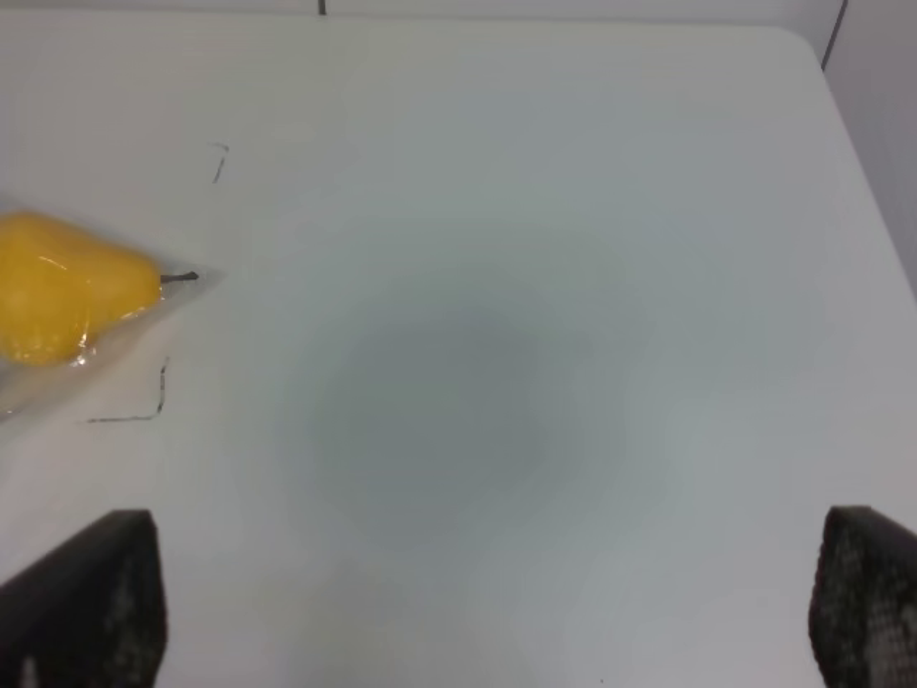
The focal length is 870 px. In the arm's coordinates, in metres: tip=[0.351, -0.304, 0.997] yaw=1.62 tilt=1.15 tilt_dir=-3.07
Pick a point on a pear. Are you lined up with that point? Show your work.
Pear: at (65, 301)
Where the gripper would land, going straight down: below the picture
Gap right in the picture ≈ -0.198 m
Gap up in the picture ≈ 0.255 m
Picture right, in the arm's axes = (cos(yaw), sin(yaw)) = (cos(1.62), sin(1.62)) = (-0.049, 0.999)
Picture up, in the arm's axes = (-sin(yaw), cos(yaw)) = (-0.999, -0.049)
Move = gap right · picture right + gap up · picture up = -0.198 · (-0.049, 0.999) + 0.255 · (-0.999, -0.049) = (-0.245, -0.210) m
Goal = tip + move = (0.351, -0.304) + (-0.245, -0.210) = (0.106, -0.514) m
Distance to move = √((-0.245)² + (-0.210)²) = 0.323 m
Lined up (within 0.02 m)? 0.323 ≥ 0.02, so no
